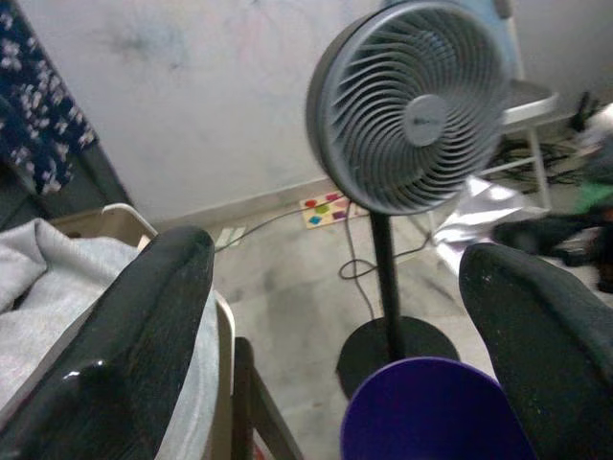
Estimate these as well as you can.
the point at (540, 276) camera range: 8 cm
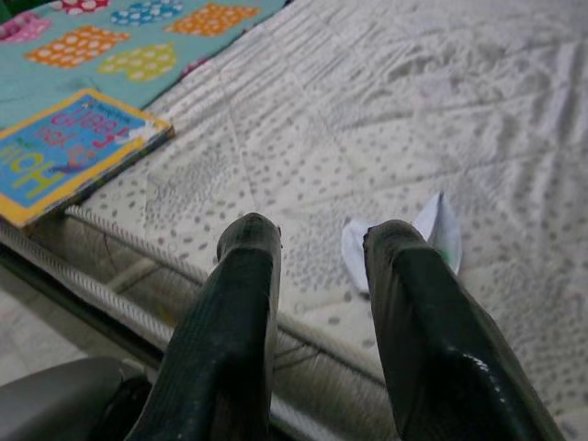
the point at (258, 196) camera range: 35 cm
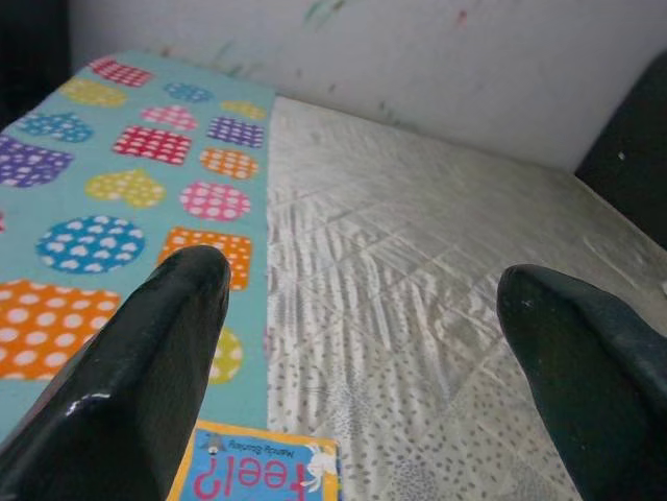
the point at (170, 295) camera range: 7 cm
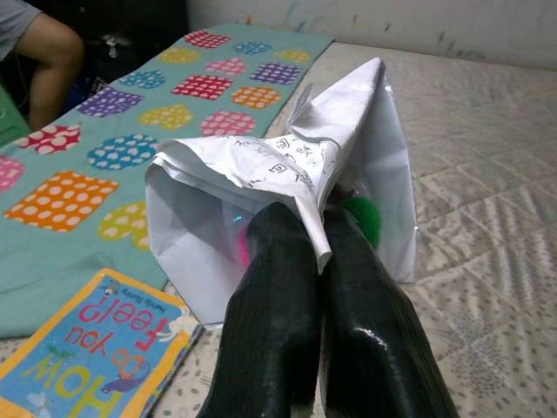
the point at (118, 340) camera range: 41 cm
